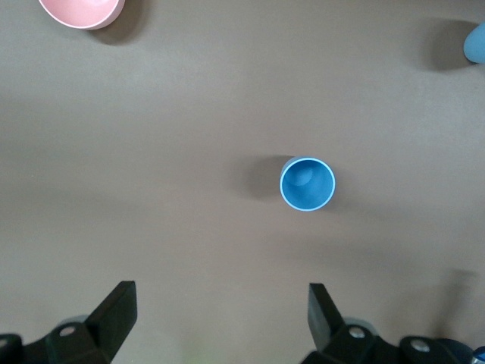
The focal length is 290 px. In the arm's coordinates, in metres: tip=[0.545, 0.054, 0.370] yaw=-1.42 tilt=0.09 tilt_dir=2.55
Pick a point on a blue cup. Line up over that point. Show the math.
Blue cup: pixel (307, 180)
Going straight down, the gripper lands at: (249, 177)
Offset right in the image: about 0.103 m
Offset up in the image: about -0.002 m
Image right, in the arm's axes = (cos(yaw), sin(yaw)) = (cos(-1.42), sin(-1.42)) = (0.150, -0.989)
Image up, in the arm's axes = (-sin(yaw), cos(yaw)) = (0.989, 0.150)
Move = offset right * image right + offset up * image up = 0.103 * (0.150, -0.989) + (-0.002) * (0.989, 0.150) = (0.013, -0.102) m
New position = tip + move = (0.545, 0.054) + (0.013, -0.102) = (0.558, -0.048) m
Distance to move = sqrt(0.013^2 + (-0.102)^2) = 0.103 m
Already lined up (within 0.02 m)? 0.103 >= 0.02, so no
